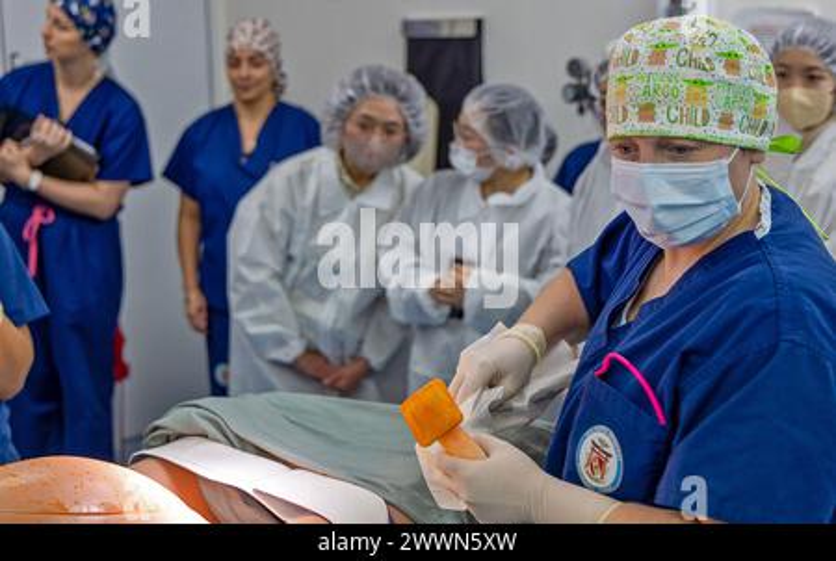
Question: For a 0.063 m opening, is the white latex glove at column 517, row 489 narrow enough?
A: No B: Yes
Answer: A

Question: What's the distance from my viewpoint to the scrub cap with print at column 693, row 84?
A: 2.05 m B: 3.96 m C: 1.06 m
Answer: A

Question: The woman in blue scrubs at column 233, row 175 — how wide is it in reality?
A: 1.52 m B: 0.39 m C: 0.77 m
Answer: B

